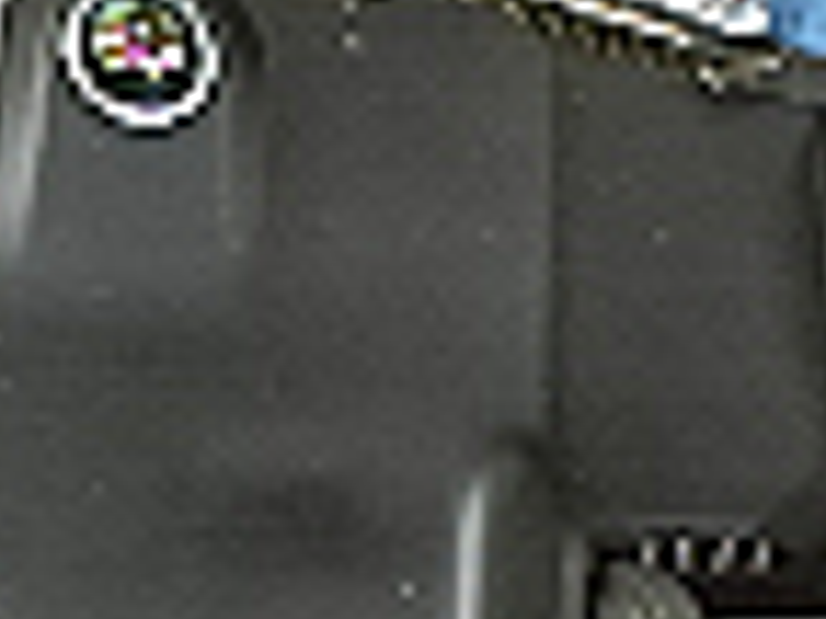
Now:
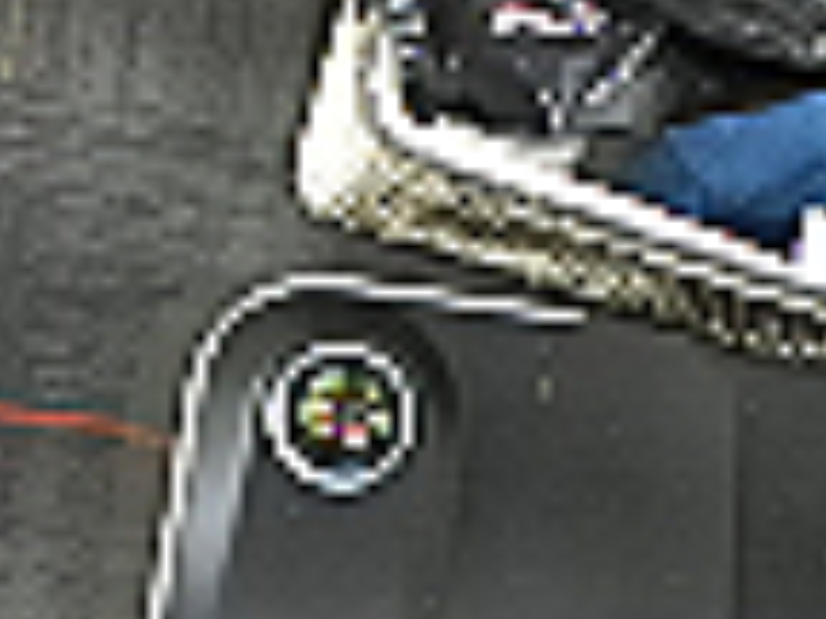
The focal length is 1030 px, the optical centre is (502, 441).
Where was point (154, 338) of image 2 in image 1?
hidden
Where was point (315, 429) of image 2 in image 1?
[110, 62]
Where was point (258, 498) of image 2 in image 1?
[61, 131]
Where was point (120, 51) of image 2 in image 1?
out of view
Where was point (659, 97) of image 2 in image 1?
out of view
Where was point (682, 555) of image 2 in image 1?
[497, 207]
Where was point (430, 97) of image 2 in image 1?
out of view
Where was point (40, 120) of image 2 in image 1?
out of view
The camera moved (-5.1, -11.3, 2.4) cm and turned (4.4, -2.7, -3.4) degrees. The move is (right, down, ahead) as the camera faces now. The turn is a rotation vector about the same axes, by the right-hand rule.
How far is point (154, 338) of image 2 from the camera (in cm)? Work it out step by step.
Match in image 1: hidden, so can't triangulate
Depth by eye ≈ 62.0 cm
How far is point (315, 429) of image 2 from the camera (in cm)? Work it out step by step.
Match in image 1: (110, 62)
Lens distortion: small
With the camera's turn undone = (110, 62) rotated by (-4.4, 2.7, 3.4) degrees = (193, 135)
Shift in y = 135 - 429 = -294 px
Pixels from centre = 135 - 441 = -306 px
Depth = (focal length · move down - pixels from centre · move ahead) / shift = (1030 · (-11.3) - (-306) · 2.4) / (-294) = (-11639 - (-734.4)) / (-294) = -10904.6 / (-294) = 37.1 cm
